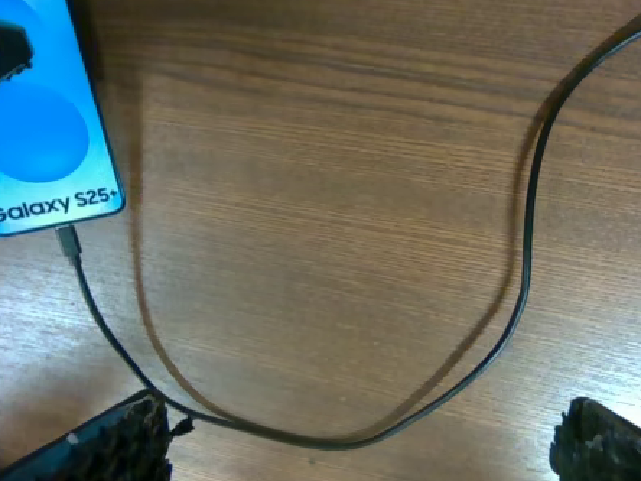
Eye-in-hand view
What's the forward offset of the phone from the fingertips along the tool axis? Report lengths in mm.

199 mm

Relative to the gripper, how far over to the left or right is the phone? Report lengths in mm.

201 mm left

